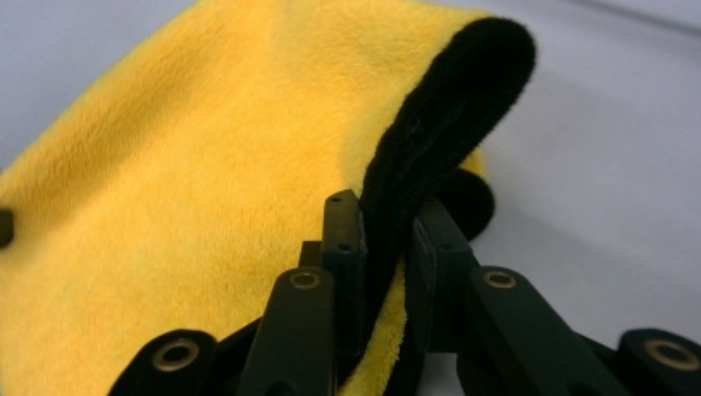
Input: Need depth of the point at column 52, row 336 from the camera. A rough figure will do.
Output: roughly 108 millimeters
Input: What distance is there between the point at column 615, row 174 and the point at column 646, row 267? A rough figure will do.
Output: roughly 29 millimeters
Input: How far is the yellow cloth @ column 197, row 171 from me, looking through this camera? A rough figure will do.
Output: roughly 126 millimeters
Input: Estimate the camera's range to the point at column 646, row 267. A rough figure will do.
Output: roughly 104 millimeters
